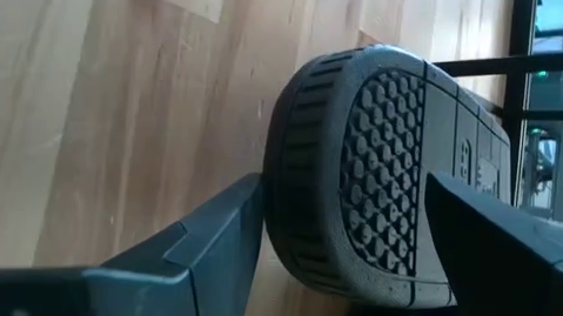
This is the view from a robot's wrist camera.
Query: What planar nudge makes the fingers point straight at the black rubber slide sandal at 379,122?
Result: right: 0.3 inches, then up: 0.7 inches
Query: How far should I advance the hand so its fingertips are level with the black rubber slide sandal at 379,122?
Result: 0.3 inches
